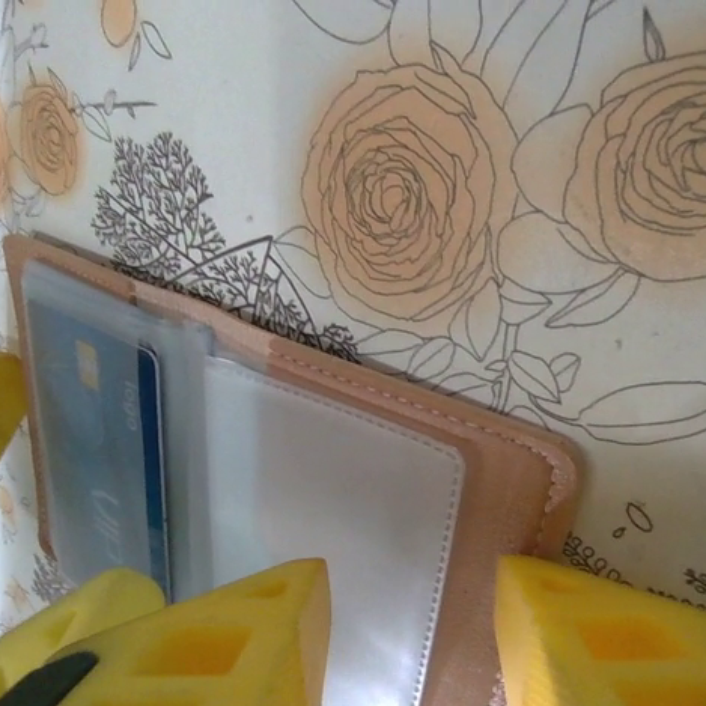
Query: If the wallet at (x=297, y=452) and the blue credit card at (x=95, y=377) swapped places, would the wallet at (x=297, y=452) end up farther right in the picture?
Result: No
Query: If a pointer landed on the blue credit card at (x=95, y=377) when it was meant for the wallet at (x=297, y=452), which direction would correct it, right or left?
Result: Right
